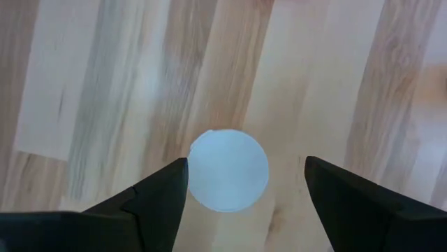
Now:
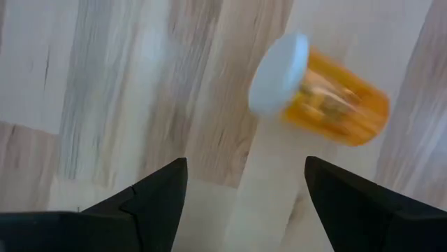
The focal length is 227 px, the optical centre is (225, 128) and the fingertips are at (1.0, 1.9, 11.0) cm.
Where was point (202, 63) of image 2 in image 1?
[190, 99]
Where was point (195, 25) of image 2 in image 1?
[184, 69]
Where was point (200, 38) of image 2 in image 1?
[187, 80]
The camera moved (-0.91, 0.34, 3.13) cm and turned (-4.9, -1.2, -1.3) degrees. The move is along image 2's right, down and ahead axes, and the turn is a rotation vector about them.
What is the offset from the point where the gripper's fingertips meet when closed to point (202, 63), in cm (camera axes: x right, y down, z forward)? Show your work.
In image 1: (190, 99)
Lens distortion: small
With the camera's turn undone = (190, 99) rotated by (4.9, 1.2, 1.3) degrees = (195, 78)
Disparity in y = 78 − 63 = 15 px
Pixels from centre = 78 − 128 = -50 px
Depth = (focal length × move down − pixels from centre × move ahead) / disparity = (227 × 0.34 − (-50) × 3.13) / 15 = (77.18 − (-156.5)) / 15 = 233.68 / 15 = 15.6 cm
Right of the camera = (x − centre x) × depth / focal length = (202 − 225) × 15.6 / 227 = -1.6 cm
Down from the camera = (y − centre y) × depth / focal length = (63 − 128) × 15.6 / 227 = -4.5 cm
From the fingertips = (right, down, depth) − fingertips = (-1.6, -4.5, 15.6) − (1.0, 1.9, 11.0) = (-2.6, -6.4, 4.6) cm
Is that point where the fingertips would close? no
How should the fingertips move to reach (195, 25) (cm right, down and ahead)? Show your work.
In image 1: (184, 69)
Lens distortion: small
With the camera's turn undone = (184, 69) rotated by (4.9, 1.2, 1.3) degrees = (189, 47)
Disparity in y = 47 − 25 = 22 px
Pixels from centre = 47 − 128 = -81 px
Depth = (focal length × move down − pixels from centre × move ahead) / disparity = (227 × 0.34 − (-81) × 3.13) / 22 = (77.18 − (-253.53)) / 22 = 330.71 / 22 = 15.0 cm
Right of the camera = (x − centre x) × depth / focal length = (195 − 225) × 15.0 / 227 = -2.0 cm
Down from the camera = (y − centre y) × depth / focal length = (25 − 128) × 15.0 / 227 = -6.8 cm
From the fingertips = (right, down, depth) − fingertips = (-2.0, -6.8, 15.0) − (1.0, 1.9, 11.0) = (-3.0, -8.7, 4.0) cm
Is that point where the fingertips would close? no
